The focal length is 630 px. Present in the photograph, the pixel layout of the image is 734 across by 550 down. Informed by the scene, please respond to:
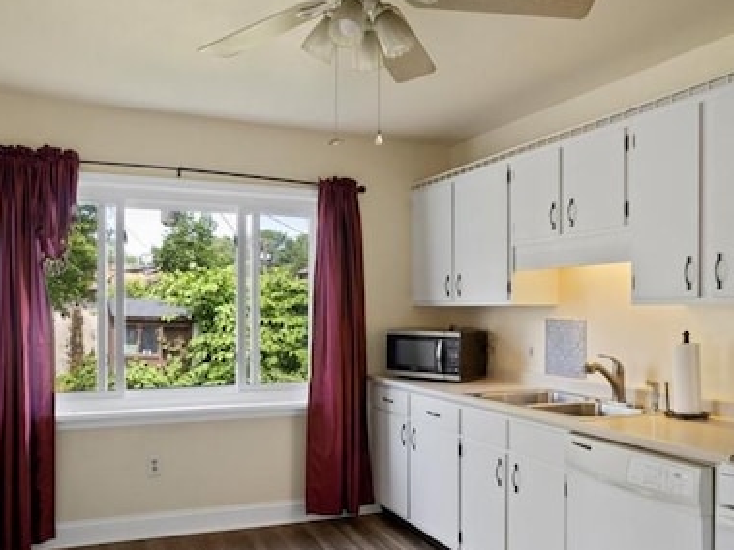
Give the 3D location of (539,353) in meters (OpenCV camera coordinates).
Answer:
(1.03, 0.48, 3.82)

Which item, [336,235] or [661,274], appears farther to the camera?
[336,235]

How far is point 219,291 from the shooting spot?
4.14 meters

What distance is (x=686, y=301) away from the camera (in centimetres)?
259

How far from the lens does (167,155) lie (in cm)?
391

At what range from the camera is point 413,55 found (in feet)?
7.29

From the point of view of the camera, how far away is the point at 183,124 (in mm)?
3970

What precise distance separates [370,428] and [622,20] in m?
2.77

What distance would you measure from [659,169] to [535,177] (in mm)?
774

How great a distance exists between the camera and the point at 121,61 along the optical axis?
3041 millimetres

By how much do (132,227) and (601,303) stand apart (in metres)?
2.80

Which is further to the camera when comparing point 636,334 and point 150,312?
point 150,312

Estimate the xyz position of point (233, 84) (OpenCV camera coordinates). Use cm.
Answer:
(-71, -99, 338)

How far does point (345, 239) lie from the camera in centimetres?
426

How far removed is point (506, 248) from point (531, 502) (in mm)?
1405

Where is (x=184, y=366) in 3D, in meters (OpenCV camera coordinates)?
(-1.20, 0.61, 4.05)

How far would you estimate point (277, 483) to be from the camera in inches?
160

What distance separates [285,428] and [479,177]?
6.62ft

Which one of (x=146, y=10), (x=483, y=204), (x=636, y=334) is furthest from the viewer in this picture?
(x=483, y=204)

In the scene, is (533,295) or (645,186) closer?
(645,186)

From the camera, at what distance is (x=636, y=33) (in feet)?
9.28

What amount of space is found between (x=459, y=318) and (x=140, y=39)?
110 inches

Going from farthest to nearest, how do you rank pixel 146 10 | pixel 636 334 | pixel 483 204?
1. pixel 483 204
2. pixel 636 334
3. pixel 146 10
